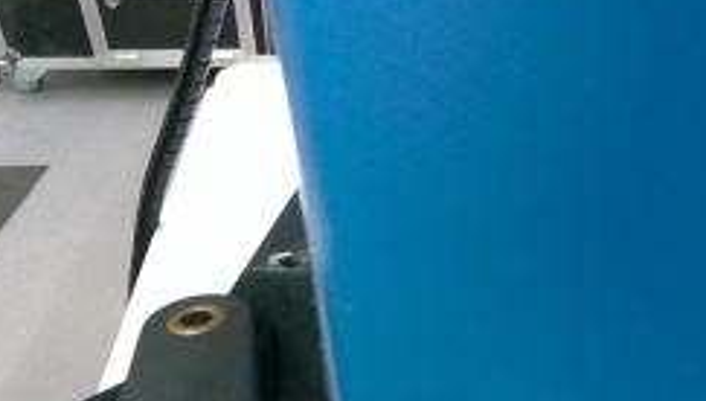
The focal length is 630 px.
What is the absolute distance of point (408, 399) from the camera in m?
0.061

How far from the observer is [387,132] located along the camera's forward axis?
49 mm

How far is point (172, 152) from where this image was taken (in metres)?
0.327

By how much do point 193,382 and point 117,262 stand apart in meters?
1.431

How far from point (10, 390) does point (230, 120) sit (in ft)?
3.145

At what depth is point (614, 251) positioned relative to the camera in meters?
0.047

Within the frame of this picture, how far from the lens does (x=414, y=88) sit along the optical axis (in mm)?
46

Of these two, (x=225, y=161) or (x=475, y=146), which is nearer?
(x=475, y=146)

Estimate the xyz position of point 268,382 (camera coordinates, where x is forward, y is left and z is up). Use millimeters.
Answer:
(91, 11, -25)

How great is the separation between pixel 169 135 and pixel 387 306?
0.882 feet

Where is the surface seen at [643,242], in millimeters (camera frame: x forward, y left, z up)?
(46, -22, -3)

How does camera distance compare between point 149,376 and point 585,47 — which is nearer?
point 585,47

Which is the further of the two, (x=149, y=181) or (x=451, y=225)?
(x=149, y=181)

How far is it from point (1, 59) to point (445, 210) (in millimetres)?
2307

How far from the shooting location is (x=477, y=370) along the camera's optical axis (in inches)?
2.24

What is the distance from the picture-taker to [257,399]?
0.243ft

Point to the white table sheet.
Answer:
[210,201]

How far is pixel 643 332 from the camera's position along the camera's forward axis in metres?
0.050

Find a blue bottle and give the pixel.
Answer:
(669,172)

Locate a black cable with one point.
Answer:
[181, 97]
